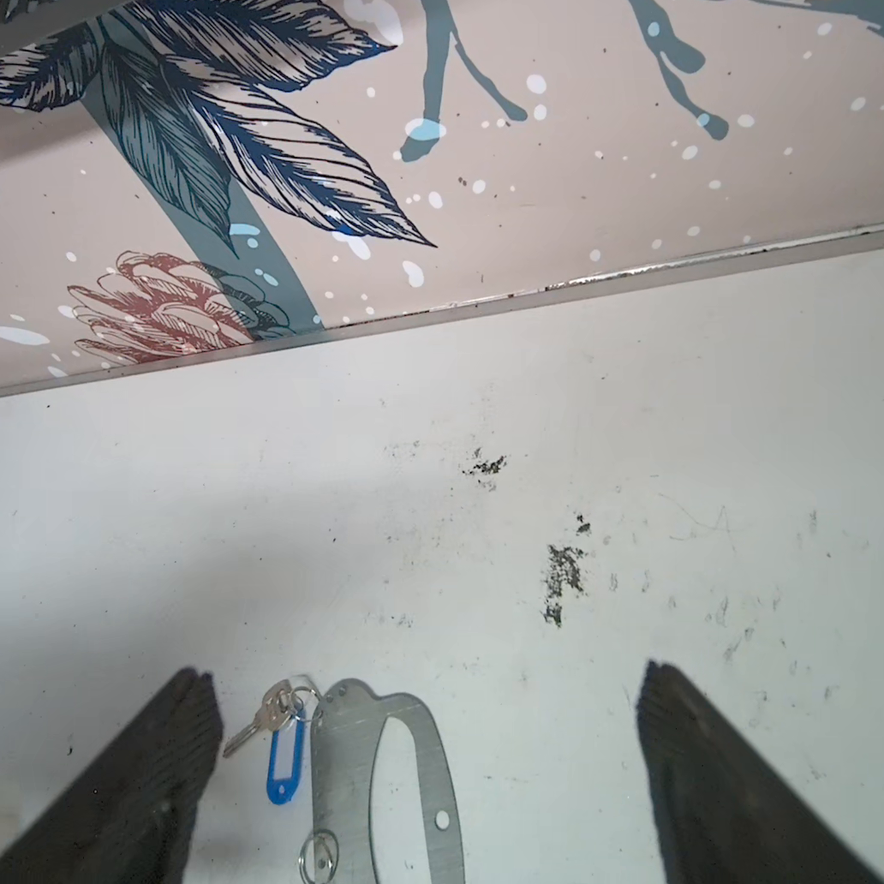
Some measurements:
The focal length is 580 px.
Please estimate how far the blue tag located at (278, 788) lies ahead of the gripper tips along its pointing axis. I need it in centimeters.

roughly 14.3 cm

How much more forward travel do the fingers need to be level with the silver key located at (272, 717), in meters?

roughly 0.177 m

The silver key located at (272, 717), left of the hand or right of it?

left

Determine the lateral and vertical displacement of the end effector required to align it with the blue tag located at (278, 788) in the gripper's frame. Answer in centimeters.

9.1 cm left, 28.2 cm down

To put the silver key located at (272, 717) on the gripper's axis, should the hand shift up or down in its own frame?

down

